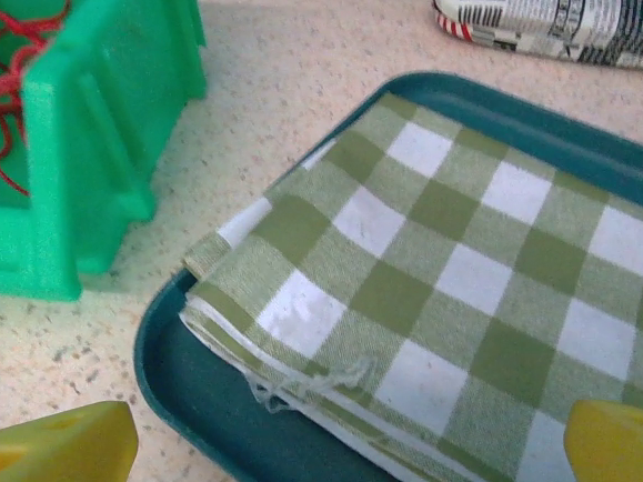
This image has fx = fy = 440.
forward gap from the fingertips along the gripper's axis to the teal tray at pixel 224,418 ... 3 cm
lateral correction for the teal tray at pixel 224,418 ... Left
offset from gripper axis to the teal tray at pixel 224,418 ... 4 cm to the left and 3 cm down
